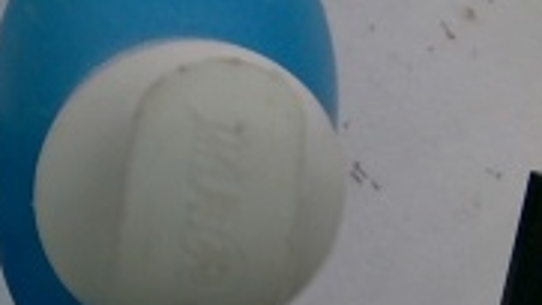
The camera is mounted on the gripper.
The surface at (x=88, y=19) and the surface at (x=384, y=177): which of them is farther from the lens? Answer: The surface at (x=384, y=177).
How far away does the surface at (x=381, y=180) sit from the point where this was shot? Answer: About 28.5 centimetres.
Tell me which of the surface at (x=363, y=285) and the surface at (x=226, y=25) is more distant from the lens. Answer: The surface at (x=363, y=285).
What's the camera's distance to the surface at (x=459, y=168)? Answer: About 29.2 centimetres.
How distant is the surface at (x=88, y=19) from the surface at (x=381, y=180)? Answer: About 21.6 centimetres.
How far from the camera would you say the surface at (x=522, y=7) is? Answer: About 28.2 centimetres.
